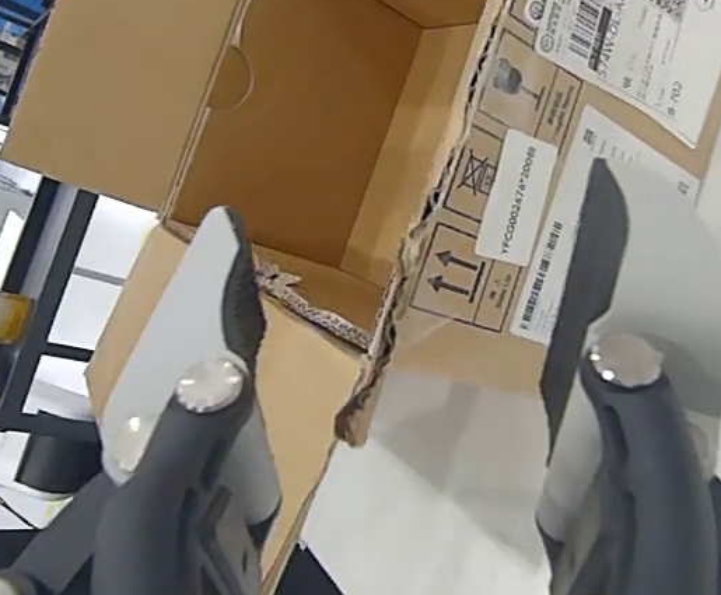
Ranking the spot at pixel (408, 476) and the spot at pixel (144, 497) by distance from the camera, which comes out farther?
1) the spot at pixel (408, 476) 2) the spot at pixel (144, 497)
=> 1) the spot at pixel (408, 476)
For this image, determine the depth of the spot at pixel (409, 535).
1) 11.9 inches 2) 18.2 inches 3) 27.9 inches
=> 2) 18.2 inches
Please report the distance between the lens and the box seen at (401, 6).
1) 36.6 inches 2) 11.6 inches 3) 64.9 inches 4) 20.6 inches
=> 4) 20.6 inches
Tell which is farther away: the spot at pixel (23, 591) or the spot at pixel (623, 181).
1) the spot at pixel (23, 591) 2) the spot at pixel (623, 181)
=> 2) the spot at pixel (623, 181)
